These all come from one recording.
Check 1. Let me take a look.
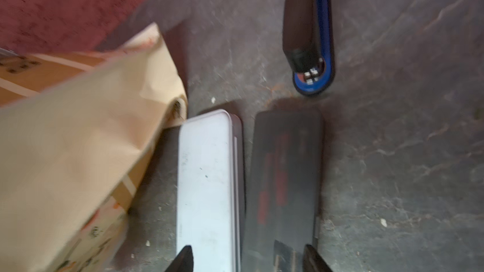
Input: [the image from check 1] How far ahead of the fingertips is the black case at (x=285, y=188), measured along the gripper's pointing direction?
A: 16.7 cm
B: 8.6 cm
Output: B
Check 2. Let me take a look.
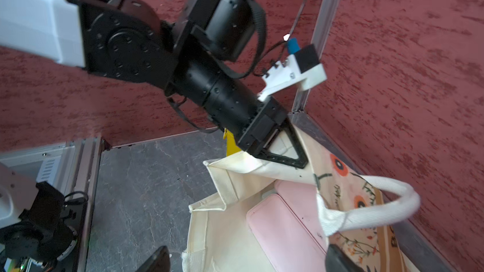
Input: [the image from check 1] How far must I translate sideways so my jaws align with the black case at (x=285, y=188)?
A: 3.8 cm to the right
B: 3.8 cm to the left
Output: A
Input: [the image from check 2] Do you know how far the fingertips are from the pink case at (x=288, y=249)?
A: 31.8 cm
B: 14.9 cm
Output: A
